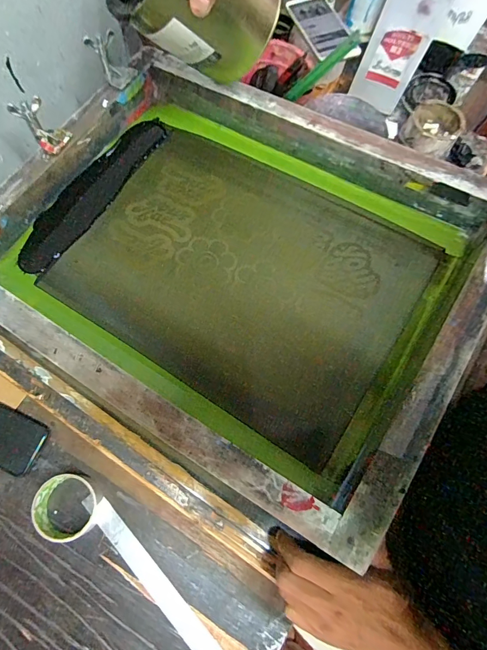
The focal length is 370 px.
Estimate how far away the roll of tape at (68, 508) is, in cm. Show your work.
Edge pixels: (64, 473), (63, 543)
Physical size: about 9.5 cm
Size in the image = sqrt((64 - 63)^2 + (543 - 473)^2) = 70 px
Depth = focal length * physical size / size in the image = 370 * 9.5 / 70 = 50.2 cm
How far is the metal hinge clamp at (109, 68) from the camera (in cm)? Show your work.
Edge pixels: (86, 34), (121, 89)
Physical size: about 8.2 cm
Size in the image = sqrt((121 - 86)^2 + (89 - 34)^2) = 65 px
Depth = focal length * physical size / size in the image = 370 * 8.2 / 65 = 46.7 cm
